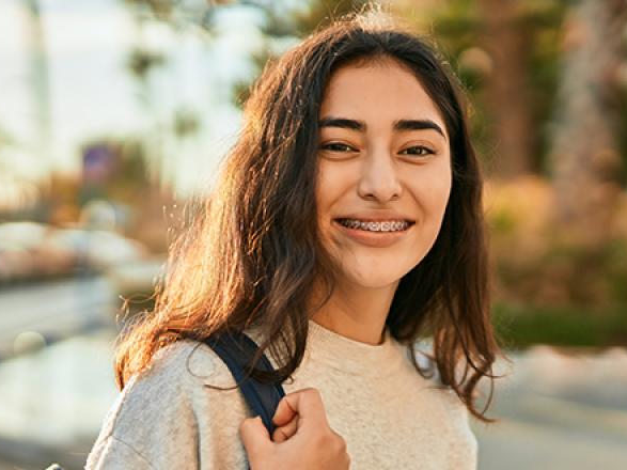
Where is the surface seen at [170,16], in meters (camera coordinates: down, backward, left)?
(-2.05, -10.47, 1.34)

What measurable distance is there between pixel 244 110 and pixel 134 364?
1.79ft

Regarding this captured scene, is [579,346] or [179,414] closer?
[179,414]

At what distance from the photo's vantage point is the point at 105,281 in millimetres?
29325

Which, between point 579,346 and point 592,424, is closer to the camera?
point 592,424

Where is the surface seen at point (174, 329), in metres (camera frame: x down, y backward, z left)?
(0.13, -1.58, 0.20)

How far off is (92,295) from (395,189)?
25.9 metres

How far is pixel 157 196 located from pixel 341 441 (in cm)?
6111

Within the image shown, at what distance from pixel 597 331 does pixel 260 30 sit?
838cm

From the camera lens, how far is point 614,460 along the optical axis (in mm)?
7935

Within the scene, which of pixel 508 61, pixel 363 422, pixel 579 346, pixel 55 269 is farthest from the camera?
pixel 55 269

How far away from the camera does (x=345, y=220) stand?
1703 mm

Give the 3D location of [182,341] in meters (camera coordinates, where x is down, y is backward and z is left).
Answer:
(0.15, -1.55, 0.18)

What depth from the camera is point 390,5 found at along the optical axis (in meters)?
2.43

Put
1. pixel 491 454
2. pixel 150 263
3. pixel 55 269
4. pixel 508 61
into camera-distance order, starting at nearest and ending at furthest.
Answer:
1. pixel 491 454
2. pixel 508 61
3. pixel 150 263
4. pixel 55 269

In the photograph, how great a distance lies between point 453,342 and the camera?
210 cm

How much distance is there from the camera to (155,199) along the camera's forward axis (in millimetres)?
62589

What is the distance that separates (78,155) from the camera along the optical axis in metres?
12.9

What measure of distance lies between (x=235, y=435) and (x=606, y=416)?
8.85 meters

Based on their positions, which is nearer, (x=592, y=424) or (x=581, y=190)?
(x=592, y=424)

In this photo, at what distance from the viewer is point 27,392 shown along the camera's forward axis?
34.4ft

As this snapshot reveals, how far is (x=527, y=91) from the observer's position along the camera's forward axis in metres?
27.1

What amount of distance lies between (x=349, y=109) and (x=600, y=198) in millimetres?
14001
